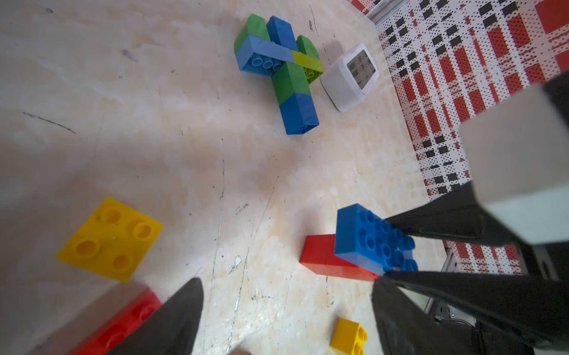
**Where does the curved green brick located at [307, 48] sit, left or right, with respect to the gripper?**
Right.

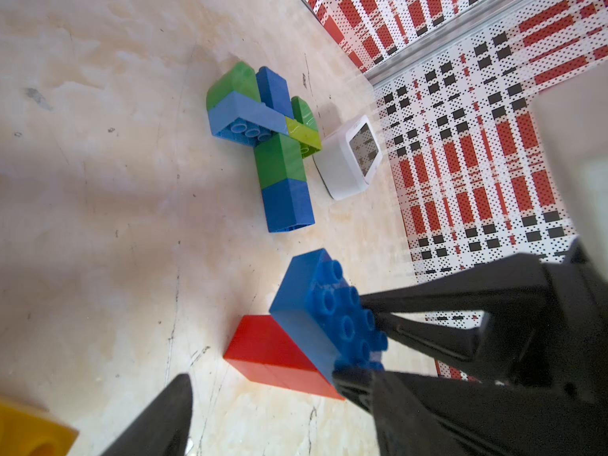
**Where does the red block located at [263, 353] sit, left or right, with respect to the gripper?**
Left.

